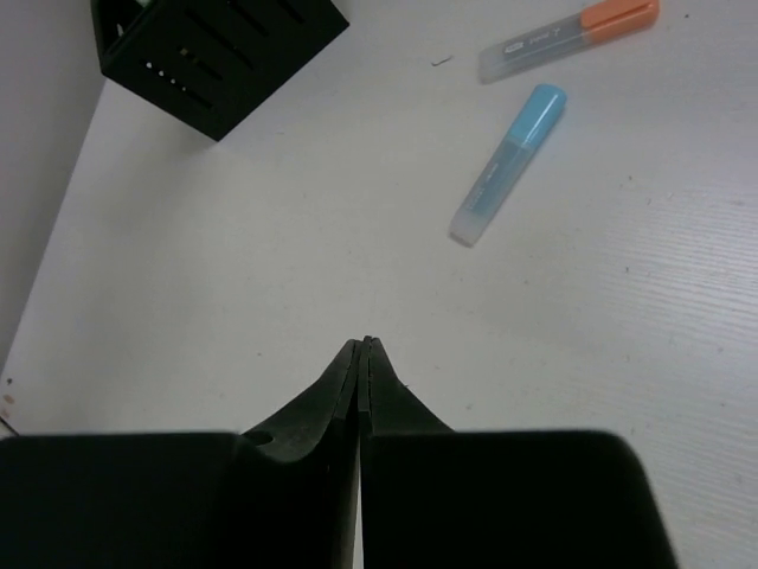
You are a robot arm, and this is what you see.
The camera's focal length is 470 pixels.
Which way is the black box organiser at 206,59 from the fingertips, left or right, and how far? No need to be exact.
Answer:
Left by 15 cm
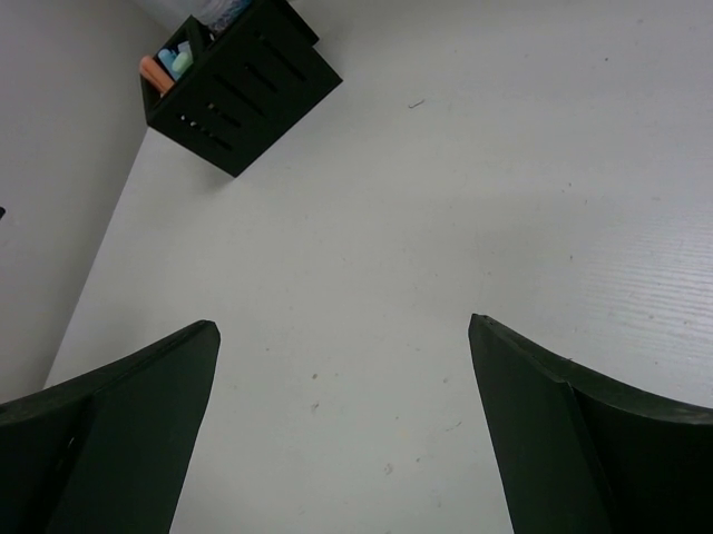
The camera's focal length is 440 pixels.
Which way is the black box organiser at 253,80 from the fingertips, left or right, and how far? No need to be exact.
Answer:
Left by 11 cm
